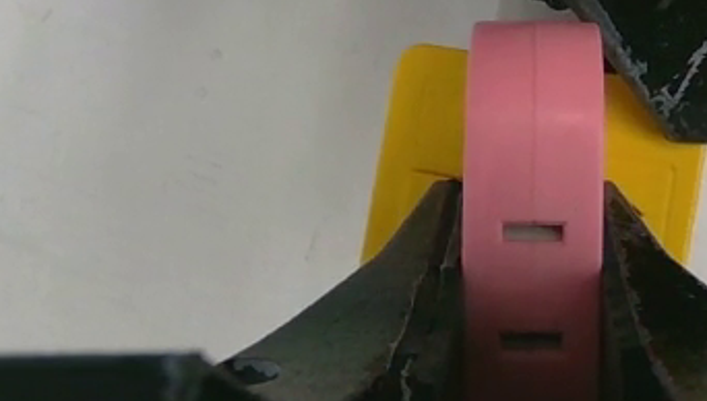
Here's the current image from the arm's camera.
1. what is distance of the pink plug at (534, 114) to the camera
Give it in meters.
0.109m.
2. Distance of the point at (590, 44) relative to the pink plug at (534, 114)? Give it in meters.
0.012m.
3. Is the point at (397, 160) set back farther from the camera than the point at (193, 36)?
Nope.
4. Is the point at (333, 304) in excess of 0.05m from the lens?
Yep.
